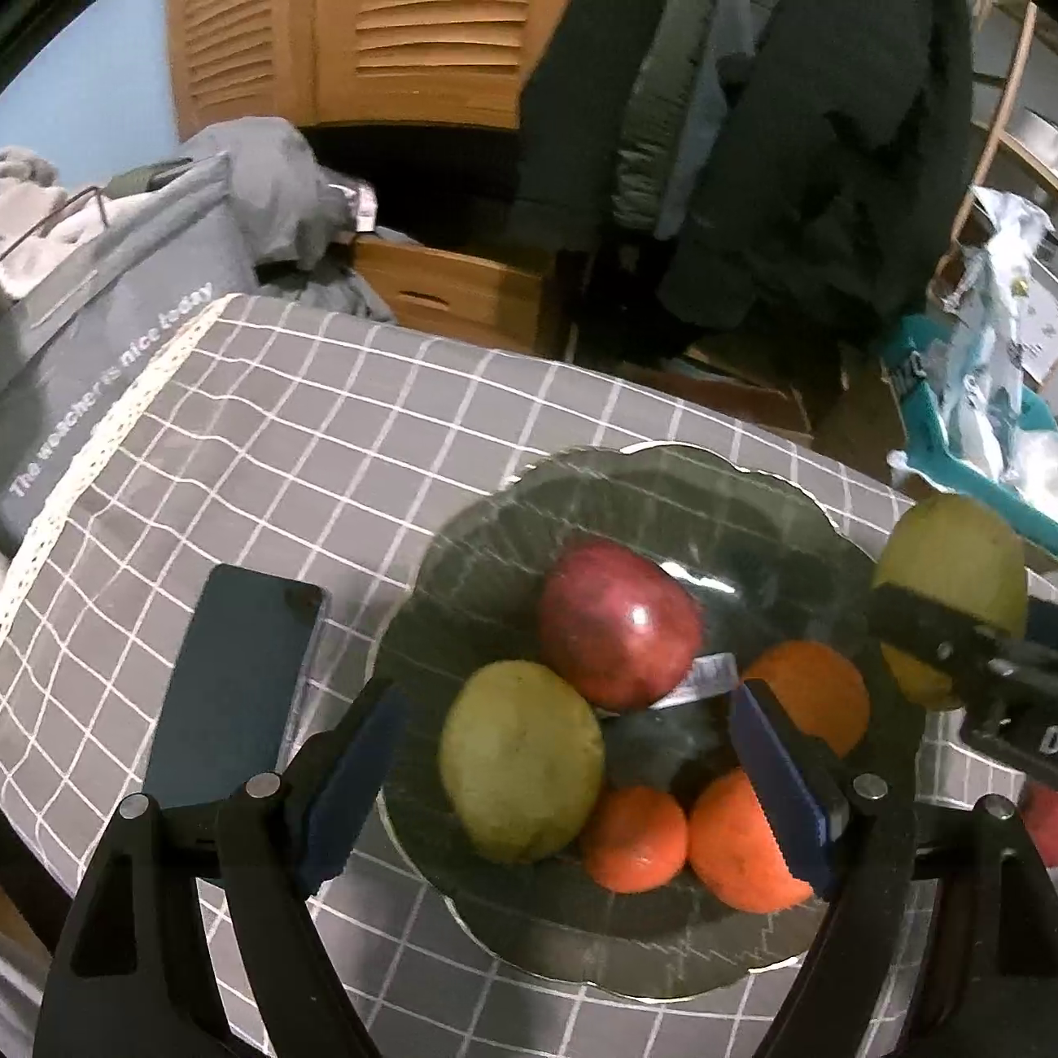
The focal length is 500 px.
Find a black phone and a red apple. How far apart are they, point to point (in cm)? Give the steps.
Black phone: at (226, 721), depth ≈ 18.5 cm
Red apple: at (619, 630), depth ≈ 17.9 cm
Gap across the image ≈ 18.5 cm
Depth gap = 18.5 - 17.9 = 0.6 cm
Straight-line distance = sqrt(gap across the image^2 + depth gap^2) = sqrt(18.5^2 + 0.6^2) = 18.5 cm
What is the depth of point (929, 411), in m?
0.40
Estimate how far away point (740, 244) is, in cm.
36.7
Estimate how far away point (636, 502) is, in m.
0.27
